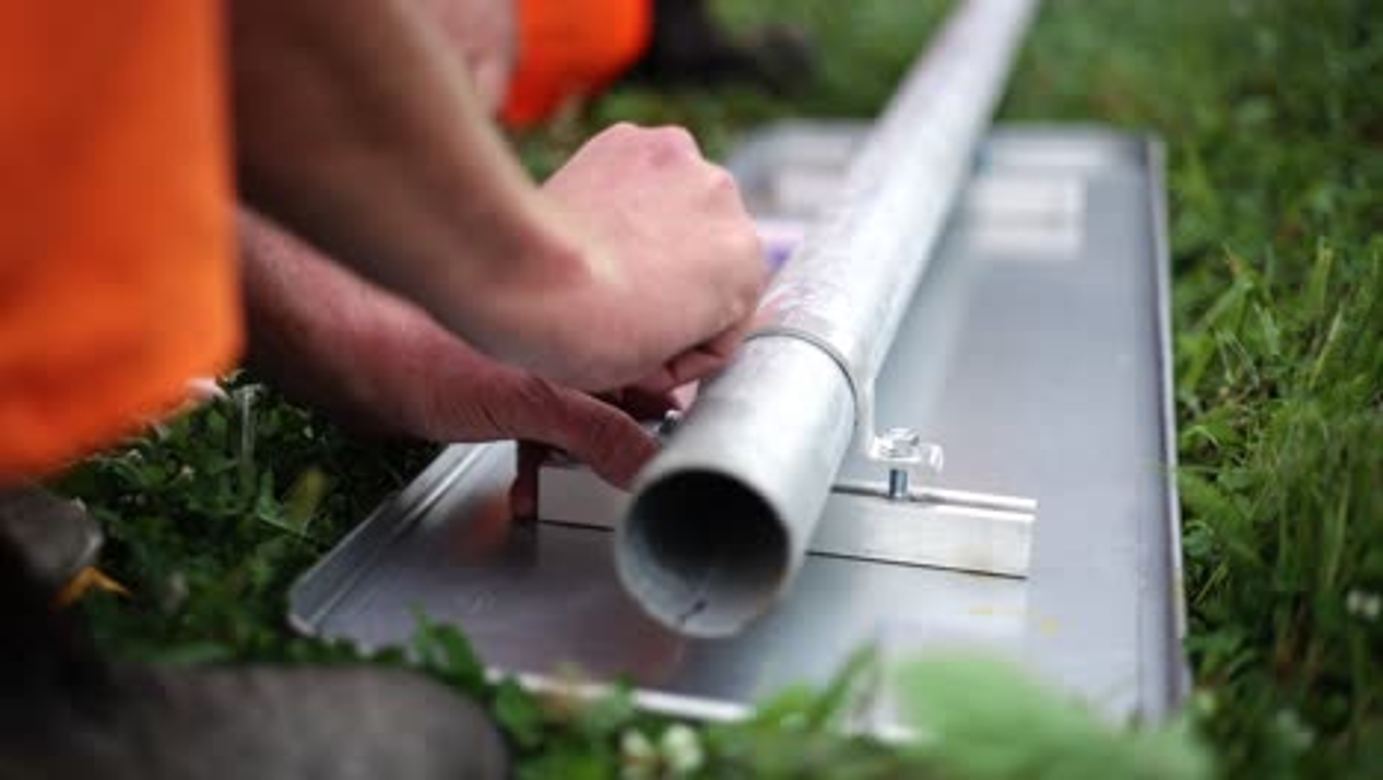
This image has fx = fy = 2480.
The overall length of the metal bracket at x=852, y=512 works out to 17.9 cm.
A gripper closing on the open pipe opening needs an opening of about 5.5 cm.
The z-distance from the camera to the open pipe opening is 82.1 cm.
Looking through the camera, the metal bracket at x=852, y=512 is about 90.7 cm away.
